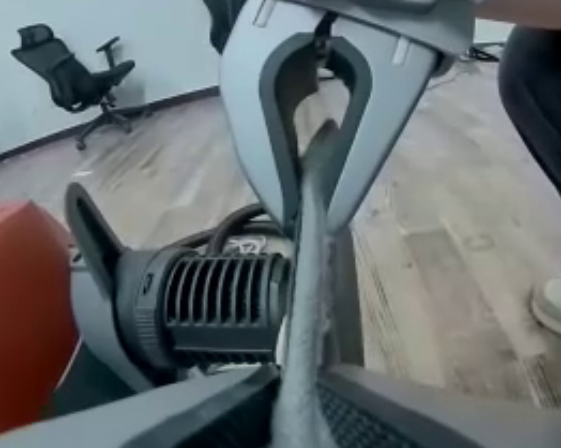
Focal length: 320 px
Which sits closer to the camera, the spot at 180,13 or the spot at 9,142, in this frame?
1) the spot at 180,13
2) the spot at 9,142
1)
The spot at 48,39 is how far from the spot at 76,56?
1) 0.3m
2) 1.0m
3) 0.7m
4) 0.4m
1)
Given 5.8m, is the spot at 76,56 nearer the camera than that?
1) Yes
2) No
1)
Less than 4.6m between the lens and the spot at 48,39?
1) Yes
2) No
1)
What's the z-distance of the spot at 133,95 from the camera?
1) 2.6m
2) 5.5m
1)
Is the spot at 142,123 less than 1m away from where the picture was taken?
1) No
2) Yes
1)
